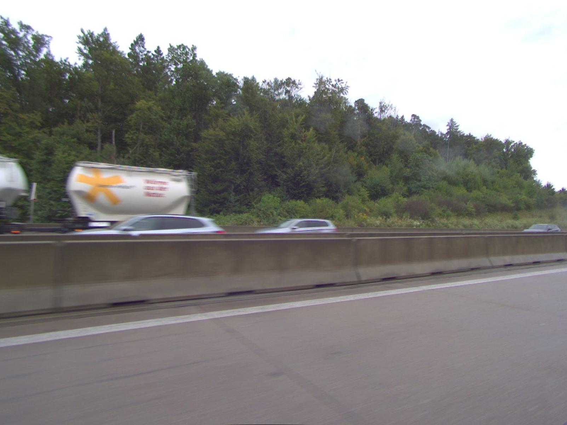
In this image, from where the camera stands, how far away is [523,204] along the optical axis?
76.1 m

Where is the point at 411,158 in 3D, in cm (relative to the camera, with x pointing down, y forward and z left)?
(-1061, 7314, -2639)

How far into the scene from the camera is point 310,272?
757cm

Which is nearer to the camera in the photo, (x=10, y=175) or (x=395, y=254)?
(x=395, y=254)

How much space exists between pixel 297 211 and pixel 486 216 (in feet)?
108

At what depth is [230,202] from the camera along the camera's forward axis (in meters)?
48.8

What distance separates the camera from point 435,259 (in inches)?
399

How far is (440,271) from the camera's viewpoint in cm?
990

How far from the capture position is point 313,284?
7568mm

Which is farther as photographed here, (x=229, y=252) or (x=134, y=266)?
(x=229, y=252)

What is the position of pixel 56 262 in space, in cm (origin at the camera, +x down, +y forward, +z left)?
(74, 518, 347)

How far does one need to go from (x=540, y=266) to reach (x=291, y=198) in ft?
114

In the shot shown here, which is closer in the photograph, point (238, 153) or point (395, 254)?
point (395, 254)

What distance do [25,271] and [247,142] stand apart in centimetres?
4752

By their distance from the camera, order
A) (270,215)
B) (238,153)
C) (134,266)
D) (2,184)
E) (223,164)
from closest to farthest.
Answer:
(134,266) < (2,184) < (270,215) < (223,164) < (238,153)

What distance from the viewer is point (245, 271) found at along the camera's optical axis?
682cm

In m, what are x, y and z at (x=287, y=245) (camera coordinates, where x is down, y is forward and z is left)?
(0.67, 7.31, -0.07)

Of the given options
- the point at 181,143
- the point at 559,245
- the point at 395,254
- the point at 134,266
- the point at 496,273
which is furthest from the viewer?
the point at 181,143

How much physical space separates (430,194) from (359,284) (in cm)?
5434

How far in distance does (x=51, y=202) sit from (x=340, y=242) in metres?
13.0

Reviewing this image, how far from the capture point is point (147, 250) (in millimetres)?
5860

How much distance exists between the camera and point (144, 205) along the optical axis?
16626 millimetres

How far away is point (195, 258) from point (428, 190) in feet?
224
